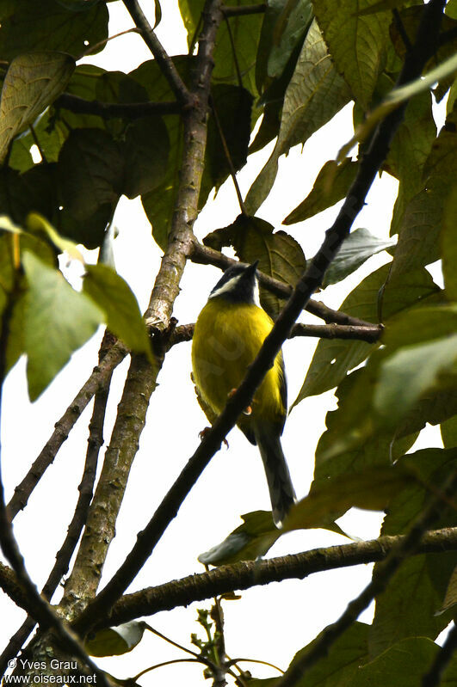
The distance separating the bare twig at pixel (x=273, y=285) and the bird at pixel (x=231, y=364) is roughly 13.9 cm.
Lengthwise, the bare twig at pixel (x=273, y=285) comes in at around 7.0 cm.
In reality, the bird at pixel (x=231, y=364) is 4.4 cm wide.
